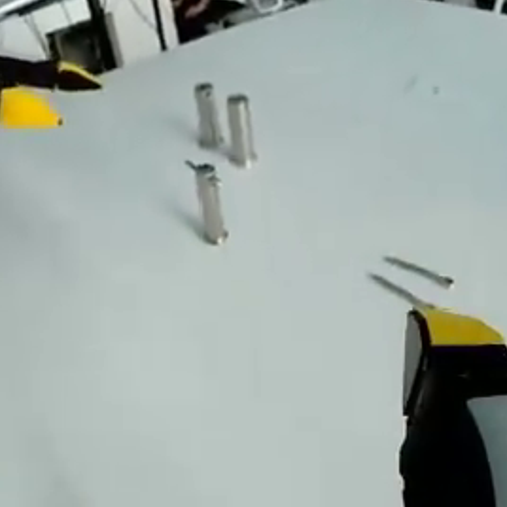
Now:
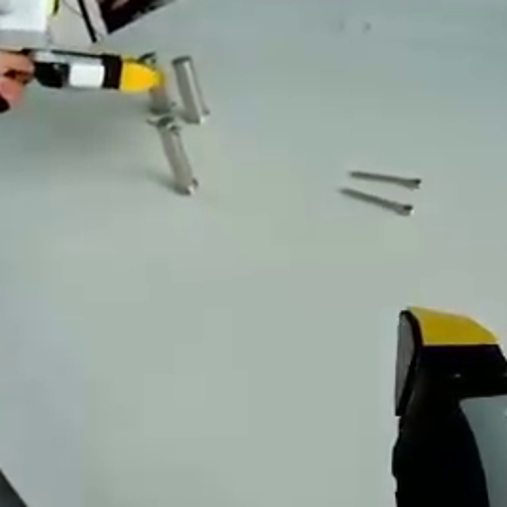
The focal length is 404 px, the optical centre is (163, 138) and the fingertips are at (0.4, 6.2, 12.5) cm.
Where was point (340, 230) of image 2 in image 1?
[363, 316]
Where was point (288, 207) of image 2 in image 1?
[313, 281]
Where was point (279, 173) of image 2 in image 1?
[312, 241]
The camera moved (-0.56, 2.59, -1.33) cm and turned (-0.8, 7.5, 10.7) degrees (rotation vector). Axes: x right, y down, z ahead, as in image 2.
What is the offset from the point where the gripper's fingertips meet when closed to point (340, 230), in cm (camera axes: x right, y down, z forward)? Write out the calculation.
In image 1: (363, 316)
Lens distortion: too large to triangulate
Estimated depth ≈ 23.2 cm
Right of the camera ≈ 11.1 cm
Down from the camera ≈ 5.8 cm
From the fingertips = (right, down, depth) - fingertips = (11.1, 5.8, 23.2) - (0.4, 6.2, 12.5) = (10.7, -0.4, 10.7) cm
Would the fingertips close on that exact spot? no
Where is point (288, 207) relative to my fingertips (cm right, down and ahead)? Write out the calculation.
In image 1: (313, 281)
Lens distortion: too large to triangulate
Estimated depth ≈ 26.3 cm
Right of the camera ≈ 8.5 cm
Down from the camera ≈ 4.7 cm
From the fingertips = (right, down, depth) - fingertips = (8.5, 4.7, 26.3) - (0.4, 6.2, 12.5) = (8.1, -1.5, 13.8) cm
Would the fingertips close on that exact spot? no
